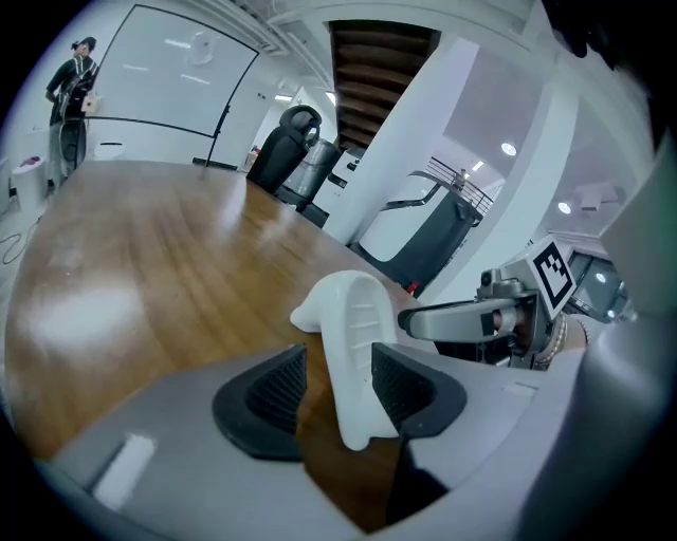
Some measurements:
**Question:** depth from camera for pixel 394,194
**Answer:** It's about 1235 mm away.

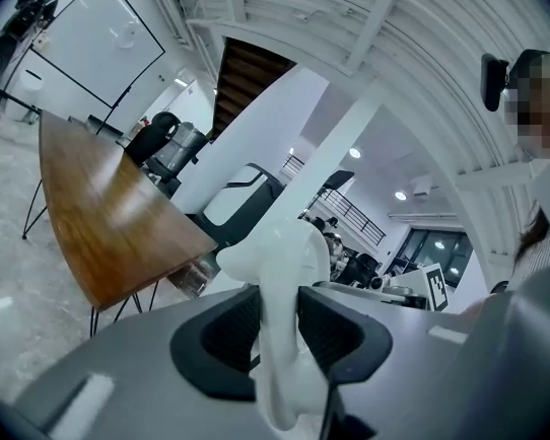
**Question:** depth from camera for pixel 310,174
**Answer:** It's about 1151 mm away.

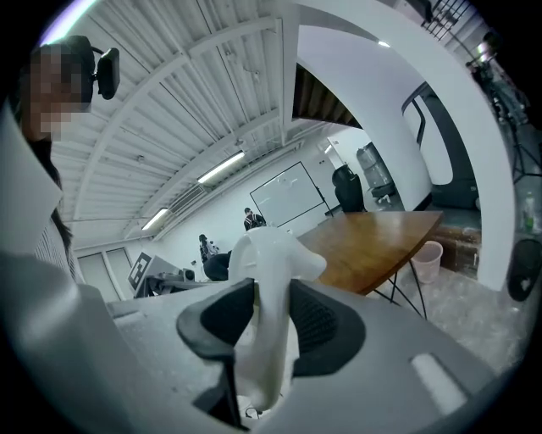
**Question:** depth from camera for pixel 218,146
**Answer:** It's about 2221 mm away.

